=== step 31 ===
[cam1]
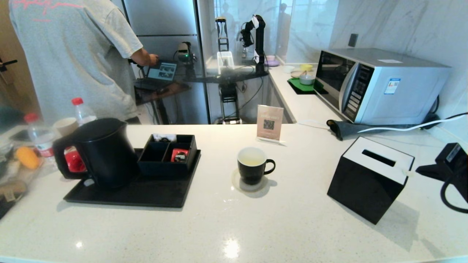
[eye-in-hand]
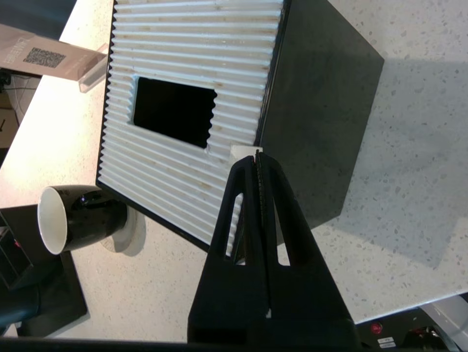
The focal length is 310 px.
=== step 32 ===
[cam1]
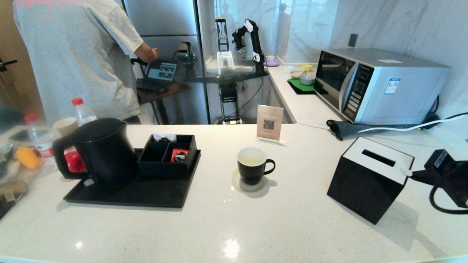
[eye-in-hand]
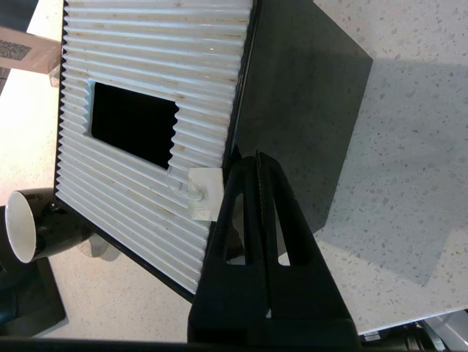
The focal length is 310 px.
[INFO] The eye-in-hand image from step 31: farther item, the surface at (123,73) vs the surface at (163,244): The surface at (163,244)
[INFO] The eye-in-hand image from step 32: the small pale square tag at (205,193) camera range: 4.9 inches
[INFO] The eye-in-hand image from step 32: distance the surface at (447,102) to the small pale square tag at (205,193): 6.9 inches
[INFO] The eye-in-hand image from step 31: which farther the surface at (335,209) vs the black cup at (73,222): The black cup at (73,222)
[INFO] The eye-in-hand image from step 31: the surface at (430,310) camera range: 29.1 inches
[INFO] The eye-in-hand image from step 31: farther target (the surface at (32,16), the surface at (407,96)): The surface at (32,16)
